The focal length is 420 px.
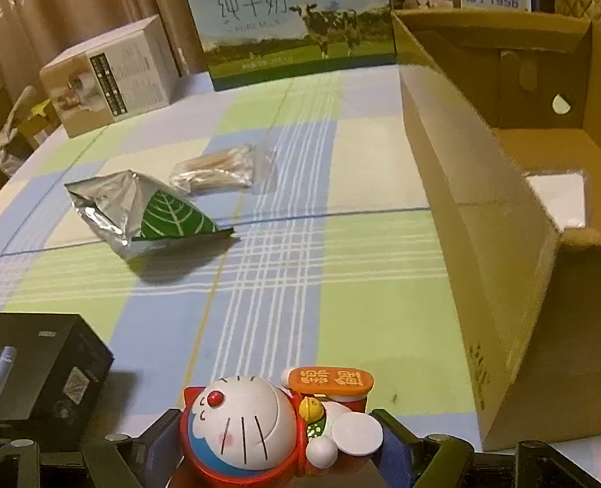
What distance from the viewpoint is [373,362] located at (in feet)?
0.732

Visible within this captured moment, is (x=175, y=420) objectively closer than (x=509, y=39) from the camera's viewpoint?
Yes

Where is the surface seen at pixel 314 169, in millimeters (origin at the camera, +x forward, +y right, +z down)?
(386, 13, -67)

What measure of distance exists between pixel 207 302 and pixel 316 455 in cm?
18.7

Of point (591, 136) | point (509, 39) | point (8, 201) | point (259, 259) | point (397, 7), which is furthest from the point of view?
point (397, 7)

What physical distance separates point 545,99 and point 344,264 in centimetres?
28.9

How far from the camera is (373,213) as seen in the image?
325 mm

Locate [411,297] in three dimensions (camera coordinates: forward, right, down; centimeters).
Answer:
(25.5, 6.8, 3.1)

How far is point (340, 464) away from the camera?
110 mm

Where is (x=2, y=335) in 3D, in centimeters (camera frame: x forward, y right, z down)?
(20.4, -17.5, 4.7)

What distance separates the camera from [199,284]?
0.971 ft

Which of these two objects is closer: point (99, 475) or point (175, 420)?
point (99, 475)

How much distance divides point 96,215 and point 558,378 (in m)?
0.367

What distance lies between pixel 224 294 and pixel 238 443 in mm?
184

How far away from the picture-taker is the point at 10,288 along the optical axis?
344 mm

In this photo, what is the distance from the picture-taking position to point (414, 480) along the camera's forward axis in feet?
0.289

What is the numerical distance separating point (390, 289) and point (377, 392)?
74 millimetres

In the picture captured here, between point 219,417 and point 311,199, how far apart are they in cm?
25.8

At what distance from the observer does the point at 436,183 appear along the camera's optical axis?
0.883ft

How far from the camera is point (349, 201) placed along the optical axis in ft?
1.117

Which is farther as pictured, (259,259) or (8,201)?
(8,201)

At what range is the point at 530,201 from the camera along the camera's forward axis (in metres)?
0.109

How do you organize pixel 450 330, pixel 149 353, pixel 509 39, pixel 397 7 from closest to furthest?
pixel 450 330 < pixel 149 353 < pixel 509 39 < pixel 397 7
